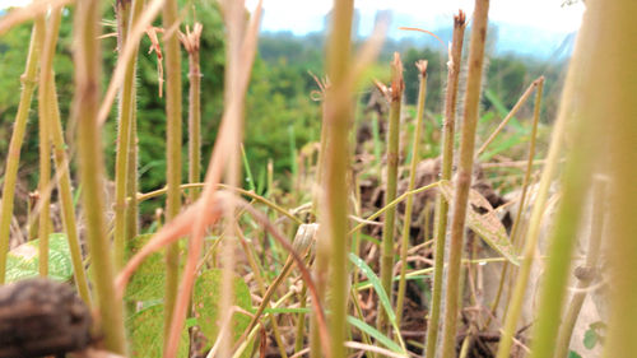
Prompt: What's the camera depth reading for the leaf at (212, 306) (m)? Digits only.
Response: 0.60

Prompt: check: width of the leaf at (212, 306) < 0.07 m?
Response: yes

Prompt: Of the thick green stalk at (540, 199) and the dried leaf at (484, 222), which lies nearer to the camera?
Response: thick green stalk

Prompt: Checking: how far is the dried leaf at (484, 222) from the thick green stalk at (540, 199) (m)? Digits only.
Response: 0.10

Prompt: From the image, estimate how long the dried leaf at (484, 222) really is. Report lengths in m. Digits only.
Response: 0.08

